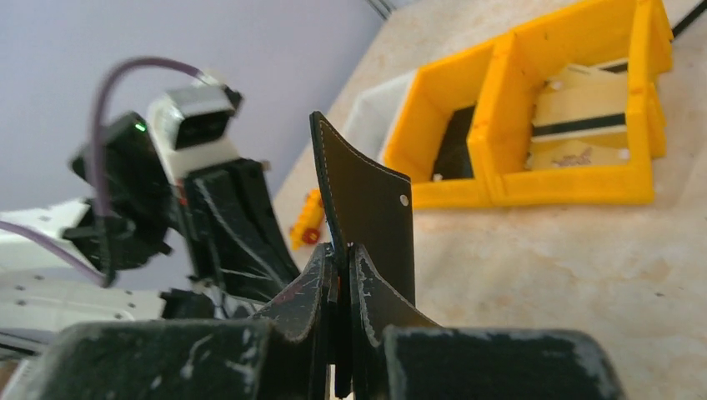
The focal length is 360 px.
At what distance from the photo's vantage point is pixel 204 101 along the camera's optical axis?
0.796 feet

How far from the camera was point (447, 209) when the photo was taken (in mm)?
417

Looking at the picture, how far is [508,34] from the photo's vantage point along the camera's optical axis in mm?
364

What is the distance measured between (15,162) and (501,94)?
0.773 m

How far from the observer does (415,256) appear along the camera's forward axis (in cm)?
41.6

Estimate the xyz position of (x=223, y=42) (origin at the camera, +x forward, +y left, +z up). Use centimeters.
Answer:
(73.9, 27.0, 33.0)

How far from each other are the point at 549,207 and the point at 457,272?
0.106 metres

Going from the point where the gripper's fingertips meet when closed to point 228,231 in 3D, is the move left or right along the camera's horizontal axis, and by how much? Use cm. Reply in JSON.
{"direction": "left", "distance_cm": 8.6}

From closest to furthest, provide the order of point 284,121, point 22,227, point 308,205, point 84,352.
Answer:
point 84,352
point 22,227
point 308,205
point 284,121

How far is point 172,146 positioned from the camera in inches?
10.02

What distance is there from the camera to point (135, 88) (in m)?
0.680

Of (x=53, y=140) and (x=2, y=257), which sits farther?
(x=53, y=140)

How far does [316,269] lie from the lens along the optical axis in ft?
0.365

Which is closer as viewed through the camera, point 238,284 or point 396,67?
point 238,284

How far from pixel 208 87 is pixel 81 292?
369 mm

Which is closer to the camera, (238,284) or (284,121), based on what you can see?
(238,284)

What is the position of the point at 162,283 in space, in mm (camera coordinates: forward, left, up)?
(776, 415, -176)

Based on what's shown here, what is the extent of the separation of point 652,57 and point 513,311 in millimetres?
222

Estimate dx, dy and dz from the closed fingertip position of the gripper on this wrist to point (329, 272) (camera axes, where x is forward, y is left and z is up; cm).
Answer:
(-3.8, 0.3, -0.1)

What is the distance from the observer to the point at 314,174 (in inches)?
28.17

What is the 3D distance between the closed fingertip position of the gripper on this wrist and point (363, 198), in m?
0.025

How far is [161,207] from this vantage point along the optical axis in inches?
12.99

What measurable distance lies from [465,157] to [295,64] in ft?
1.804

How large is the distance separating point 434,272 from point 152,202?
0.285 metres

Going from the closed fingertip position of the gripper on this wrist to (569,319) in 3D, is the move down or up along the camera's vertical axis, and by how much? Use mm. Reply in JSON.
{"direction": "down", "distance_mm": 69}

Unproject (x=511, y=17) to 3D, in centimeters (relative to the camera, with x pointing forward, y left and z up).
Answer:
(51.0, -22.5, 26.5)

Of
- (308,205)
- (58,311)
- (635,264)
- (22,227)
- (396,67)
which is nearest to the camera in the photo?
(635,264)
